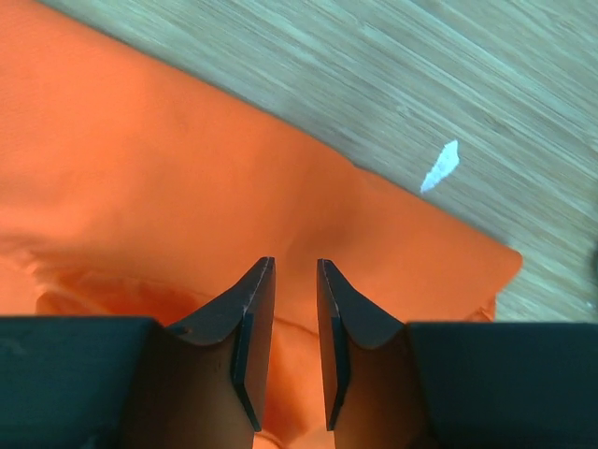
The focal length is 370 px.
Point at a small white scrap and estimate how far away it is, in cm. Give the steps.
Pixel: (447, 161)
Endpoints: (429, 190), (458, 143)
Span in the image = √((458 − 429)² + (190 − 143)²) = 55 px
Physical span ≈ 2.6 cm
Depth = focal length × physical span / span in the image = 370 × 2.6 / 55 = 17.5 cm
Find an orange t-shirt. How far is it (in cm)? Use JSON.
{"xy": [148, 184], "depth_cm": 17.6}
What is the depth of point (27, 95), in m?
0.165
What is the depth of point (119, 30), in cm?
16.1
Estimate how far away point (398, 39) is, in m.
0.167
